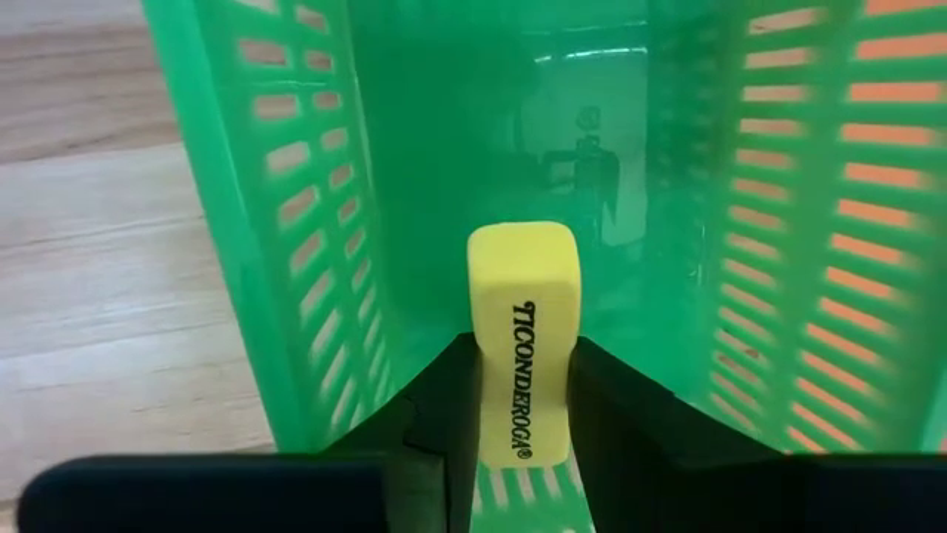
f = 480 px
How wide do my fingers need to spread to hold the yellow Ticonderoga eraser (inches)? 0.7 inches
